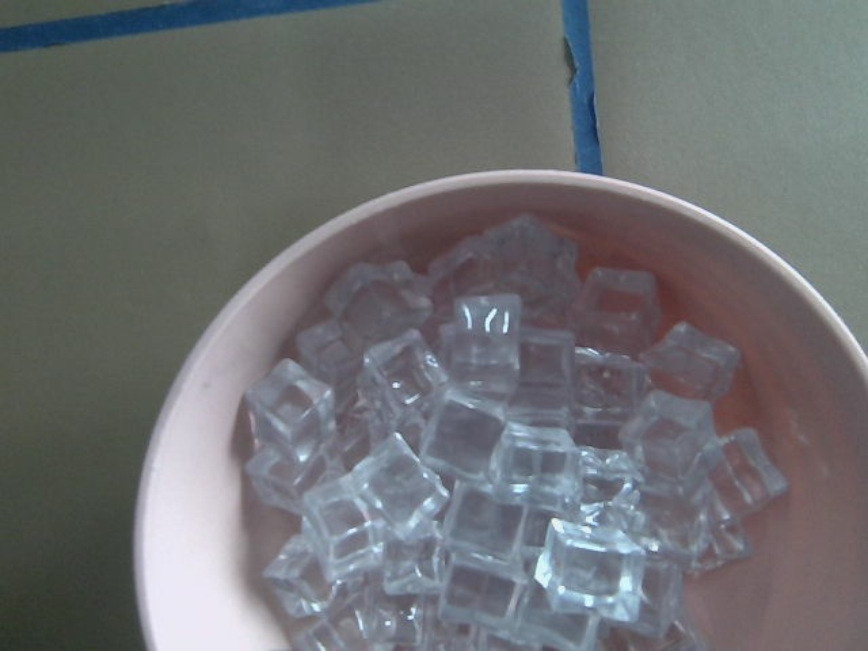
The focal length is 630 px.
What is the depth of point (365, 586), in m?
0.205
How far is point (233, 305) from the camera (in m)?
0.160
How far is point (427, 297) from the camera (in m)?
0.202
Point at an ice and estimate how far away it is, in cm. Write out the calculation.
Position in the image: (692, 365)
Edge pixels: (654, 346), (730, 383)
Span in the image = √((730 - 654)² + (383 - 346)²) = 85 px
Physical span ≈ 2.7 cm
Depth = focal length · physical span / span in the image = 630 · 2.7 / 85 = 20.0 cm
